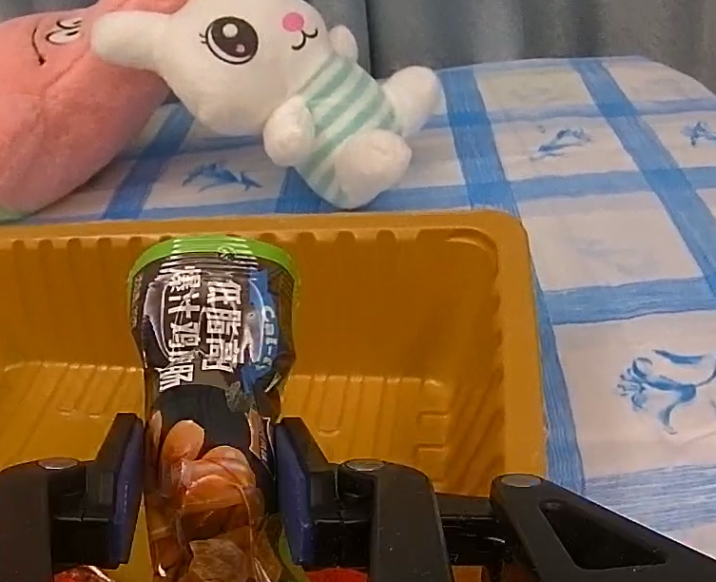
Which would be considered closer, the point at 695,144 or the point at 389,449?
the point at 389,449

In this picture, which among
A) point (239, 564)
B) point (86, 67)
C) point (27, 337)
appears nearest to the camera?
point (239, 564)

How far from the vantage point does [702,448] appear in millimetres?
250

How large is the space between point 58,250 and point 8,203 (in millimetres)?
135

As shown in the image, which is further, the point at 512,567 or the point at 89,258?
the point at 89,258

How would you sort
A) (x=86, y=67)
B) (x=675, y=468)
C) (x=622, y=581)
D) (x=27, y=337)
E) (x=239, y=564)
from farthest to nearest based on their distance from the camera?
(x=86, y=67) → (x=27, y=337) → (x=675, y=468) → (x=239, y=564) → (x=622, y=581)

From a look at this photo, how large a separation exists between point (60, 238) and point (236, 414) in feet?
0.63

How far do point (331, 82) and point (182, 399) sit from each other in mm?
283

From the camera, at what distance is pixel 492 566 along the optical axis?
3.53 inches

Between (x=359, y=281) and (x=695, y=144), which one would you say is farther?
(x=695, y=144)

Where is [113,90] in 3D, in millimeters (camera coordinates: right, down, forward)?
(-146, -123, 403)

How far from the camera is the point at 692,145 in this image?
1.423ft

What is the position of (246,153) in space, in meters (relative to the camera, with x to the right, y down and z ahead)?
(-0.078, -0.098, 0.496)

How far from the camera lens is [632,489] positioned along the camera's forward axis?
9.53 inches

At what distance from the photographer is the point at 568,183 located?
1.351 feet

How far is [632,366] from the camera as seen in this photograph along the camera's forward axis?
289mm

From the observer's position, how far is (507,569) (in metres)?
0.08

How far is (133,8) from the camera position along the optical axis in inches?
14.65

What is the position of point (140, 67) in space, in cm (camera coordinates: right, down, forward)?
(-11.7, -12.4, 36.6)

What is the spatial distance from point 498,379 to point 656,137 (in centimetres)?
31.4

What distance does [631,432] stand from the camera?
0.26 m

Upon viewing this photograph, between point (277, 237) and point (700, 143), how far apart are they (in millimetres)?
322

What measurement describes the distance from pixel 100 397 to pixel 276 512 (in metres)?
0.20
